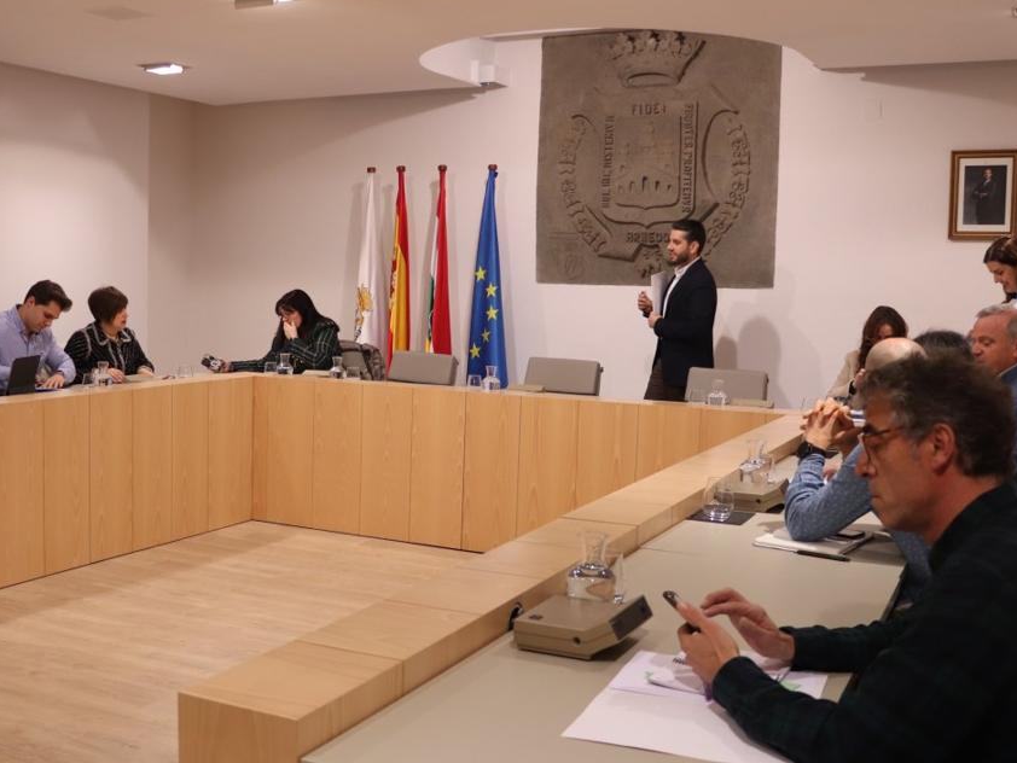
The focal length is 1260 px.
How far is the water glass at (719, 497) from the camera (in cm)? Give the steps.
Endpoints: (721, 478), (721, 522)
True size: about 13.7 cm
Apparent size = 522 - 478 = 44 px
Distance from the camera = focal length * true size / apparent size = 1260 * 13.7 / 44 = 392.3 cm
